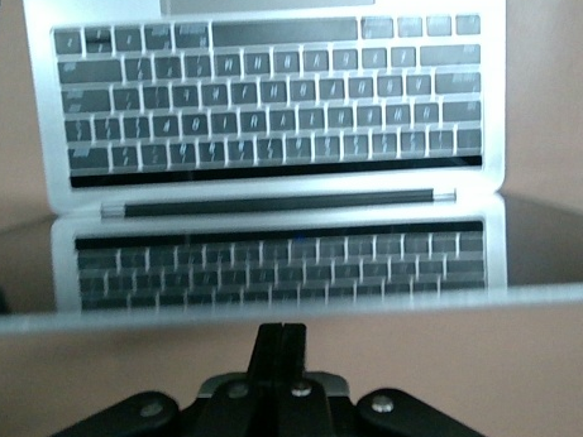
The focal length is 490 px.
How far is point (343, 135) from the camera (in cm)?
32.1
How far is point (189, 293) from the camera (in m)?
0.317
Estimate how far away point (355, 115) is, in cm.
32.0
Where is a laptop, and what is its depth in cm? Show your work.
Pixel: (268, 43)
Edge pixels: (33, 71), (503, 59)
Apparent span = sqrt((503 - 33)^2 + (71 - 59)^2) = 470 px
Real span ≈ 30.2 cm
Distance = focal length * real span / apparent span = 490 * 30.2 / 470 = 31.5 cm
